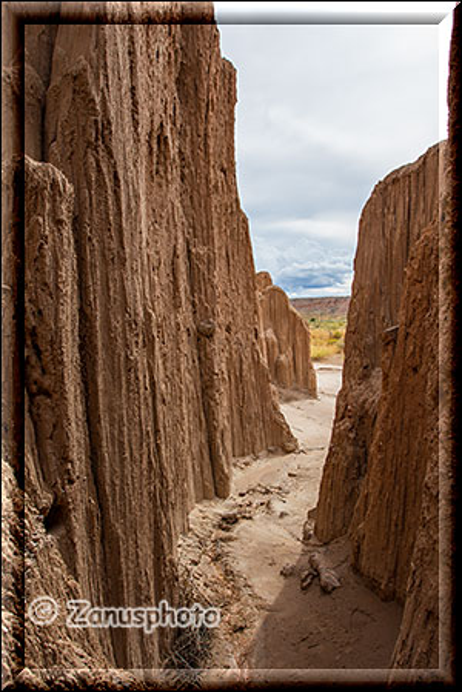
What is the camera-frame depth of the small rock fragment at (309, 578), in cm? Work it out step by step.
Opposite edges: (314, 570), (301, 589)
Real size across the view: about 27.3 cm
Apparent size = sqrt((314 - 301)^2 + (589 - 570)^2) = 23 px
Focal length: about 420 px
Depth = focal length * real size / apparent size = 420 * 27.3 / 23 = 498.5 cm
